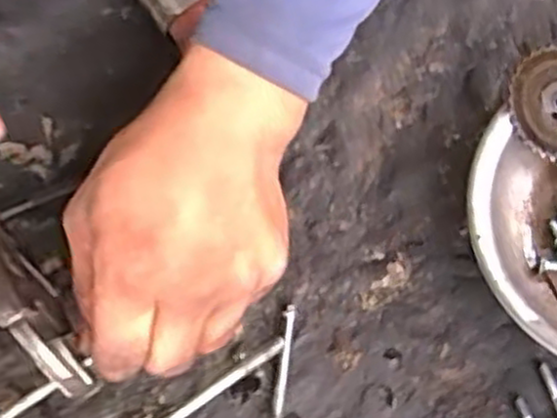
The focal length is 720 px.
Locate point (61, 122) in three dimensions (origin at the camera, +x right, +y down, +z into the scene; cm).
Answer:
(-12.3, -5.1, 51.4)

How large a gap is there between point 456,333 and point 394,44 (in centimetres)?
20.5

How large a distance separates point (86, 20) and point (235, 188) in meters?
0.252

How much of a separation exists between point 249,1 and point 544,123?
165 millimetres

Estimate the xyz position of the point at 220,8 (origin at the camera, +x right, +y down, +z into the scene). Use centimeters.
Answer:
(-2.0, -8.6, 34.4)

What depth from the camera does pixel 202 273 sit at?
323mm

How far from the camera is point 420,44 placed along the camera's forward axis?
47.6 cm

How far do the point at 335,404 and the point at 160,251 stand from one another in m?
0.117

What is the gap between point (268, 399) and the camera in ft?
1.239

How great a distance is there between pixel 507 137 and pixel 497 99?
56mm

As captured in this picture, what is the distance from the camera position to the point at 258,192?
34.6 centimetres

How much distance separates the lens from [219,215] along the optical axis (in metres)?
0.333

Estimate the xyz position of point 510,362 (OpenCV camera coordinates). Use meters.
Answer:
(0.115, 0.077, 0.345)

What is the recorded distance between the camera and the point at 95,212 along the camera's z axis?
1.082 ft

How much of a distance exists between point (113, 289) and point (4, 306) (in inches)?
2.01

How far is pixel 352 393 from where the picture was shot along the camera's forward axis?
36.6 cm

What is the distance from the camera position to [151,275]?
1.039 ft

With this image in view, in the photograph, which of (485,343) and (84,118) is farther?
(84,118)

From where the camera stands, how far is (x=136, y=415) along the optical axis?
396mm
